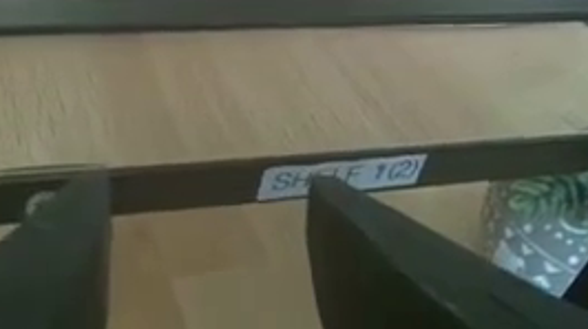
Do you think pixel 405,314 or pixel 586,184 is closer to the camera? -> Pixel 405,314.
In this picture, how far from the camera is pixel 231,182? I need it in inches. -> 5.5 inches.
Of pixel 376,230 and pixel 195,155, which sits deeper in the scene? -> Pixel 195,155.
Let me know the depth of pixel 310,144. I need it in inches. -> 5.8 inches.
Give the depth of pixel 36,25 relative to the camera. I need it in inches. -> 4.0 inches.
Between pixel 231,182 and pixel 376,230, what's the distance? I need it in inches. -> 2.1 inches.
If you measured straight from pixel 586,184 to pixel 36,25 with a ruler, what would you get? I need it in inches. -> 8.1 inches.
